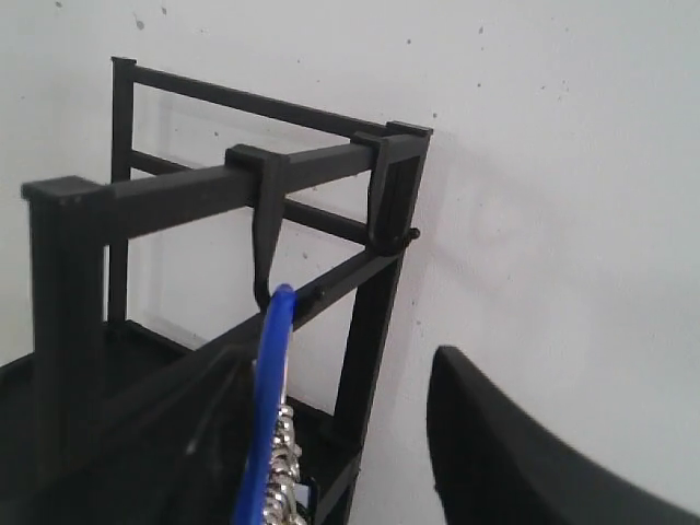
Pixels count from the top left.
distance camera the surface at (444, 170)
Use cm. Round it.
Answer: I'd say 30 centimetres.
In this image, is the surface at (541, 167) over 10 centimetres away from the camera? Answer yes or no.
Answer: yes
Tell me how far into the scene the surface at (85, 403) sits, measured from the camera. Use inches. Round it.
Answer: Around 5 inches.
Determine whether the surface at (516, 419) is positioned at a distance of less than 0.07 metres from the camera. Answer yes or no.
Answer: no
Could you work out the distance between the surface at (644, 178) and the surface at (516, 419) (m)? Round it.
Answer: Best guess: 0.21 metres.
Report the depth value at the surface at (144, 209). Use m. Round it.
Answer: About 0.12 metres from the camera.
